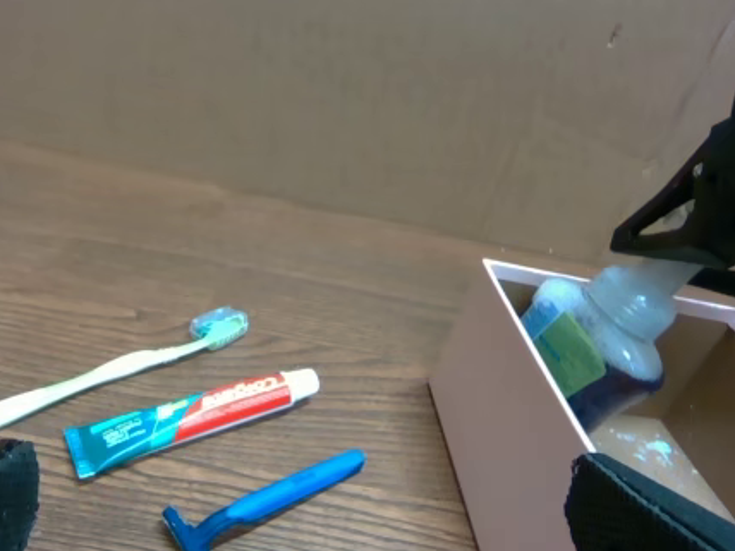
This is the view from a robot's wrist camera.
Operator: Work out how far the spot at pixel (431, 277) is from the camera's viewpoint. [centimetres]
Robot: 54.2
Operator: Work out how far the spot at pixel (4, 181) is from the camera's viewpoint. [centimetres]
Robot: 47.6
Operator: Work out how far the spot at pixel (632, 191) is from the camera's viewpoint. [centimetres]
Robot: 63.2
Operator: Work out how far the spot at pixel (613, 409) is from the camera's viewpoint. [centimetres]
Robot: 28.9
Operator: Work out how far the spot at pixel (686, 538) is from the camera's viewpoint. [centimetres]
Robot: 7.2
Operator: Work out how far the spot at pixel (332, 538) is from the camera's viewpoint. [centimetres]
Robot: 27.3
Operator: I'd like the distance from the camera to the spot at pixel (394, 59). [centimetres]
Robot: 53.5
